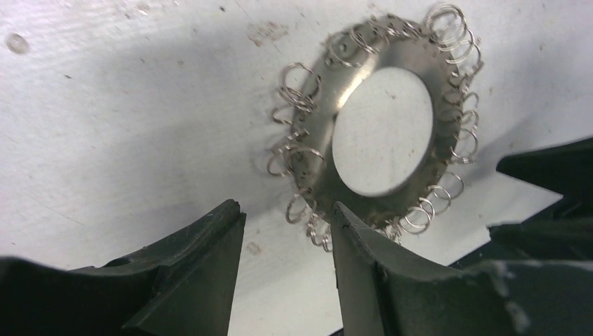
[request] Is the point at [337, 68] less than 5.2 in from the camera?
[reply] No
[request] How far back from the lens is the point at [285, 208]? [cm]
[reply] Roughly 18.8 cm
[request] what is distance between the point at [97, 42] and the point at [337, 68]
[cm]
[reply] Roughly 11.7 cm
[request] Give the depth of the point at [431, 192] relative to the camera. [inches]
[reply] Roughly 9.5 in
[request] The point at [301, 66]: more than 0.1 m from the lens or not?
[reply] Yes
